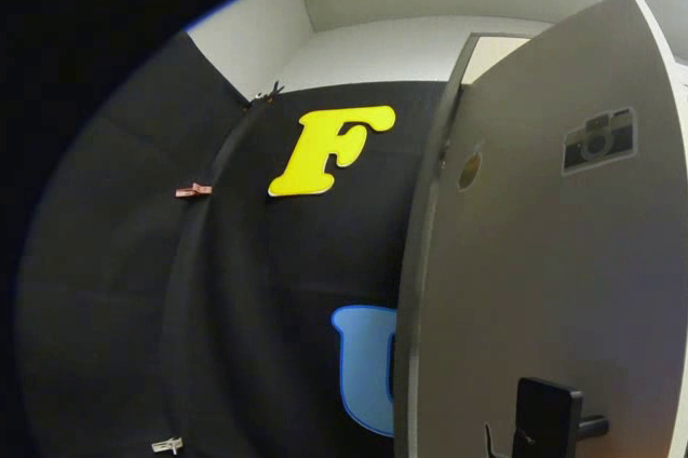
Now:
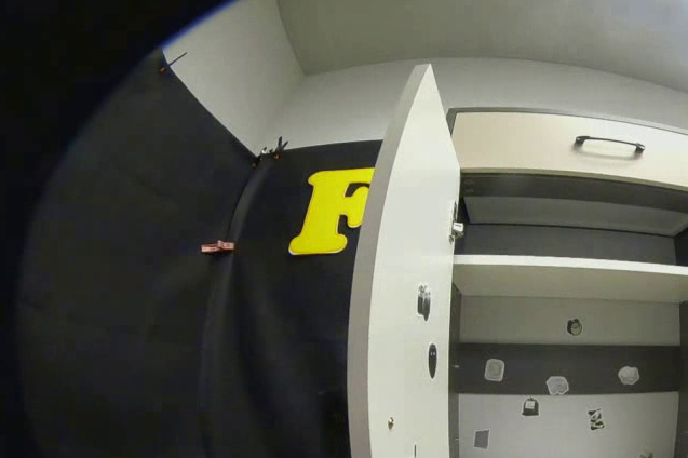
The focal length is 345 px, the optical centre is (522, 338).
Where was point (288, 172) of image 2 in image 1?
[279, 113]
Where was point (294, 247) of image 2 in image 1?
[274, 189]
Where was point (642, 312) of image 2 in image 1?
hidden
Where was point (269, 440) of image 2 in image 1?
[234, 406]
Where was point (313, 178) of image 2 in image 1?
[305, 118]
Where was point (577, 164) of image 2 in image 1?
hidden
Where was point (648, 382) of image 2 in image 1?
hidden
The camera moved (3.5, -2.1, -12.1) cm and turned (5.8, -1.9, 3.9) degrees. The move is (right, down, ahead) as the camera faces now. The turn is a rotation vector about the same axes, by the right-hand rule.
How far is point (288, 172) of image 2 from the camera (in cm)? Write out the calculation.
In image 1: (279, 113)
Lens distortion: too large to triangulate
Estimated depth ≈ 78.3 cm
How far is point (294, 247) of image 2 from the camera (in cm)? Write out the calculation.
In image 1: (274, 189)
Lens distortion: too large to triangulate
Estimated depth ≈ 77.2 cm
